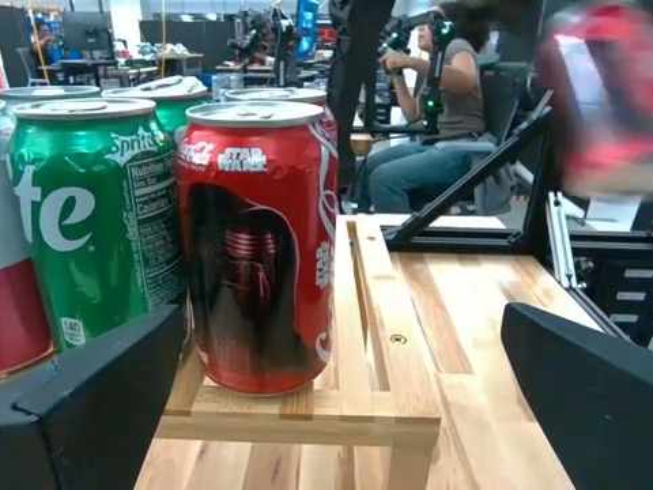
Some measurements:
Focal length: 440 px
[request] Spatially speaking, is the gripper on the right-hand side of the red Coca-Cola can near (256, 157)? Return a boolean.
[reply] true
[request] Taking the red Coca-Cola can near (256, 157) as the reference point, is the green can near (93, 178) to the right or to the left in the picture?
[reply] left
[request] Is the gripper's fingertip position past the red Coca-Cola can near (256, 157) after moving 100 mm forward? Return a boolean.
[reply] true
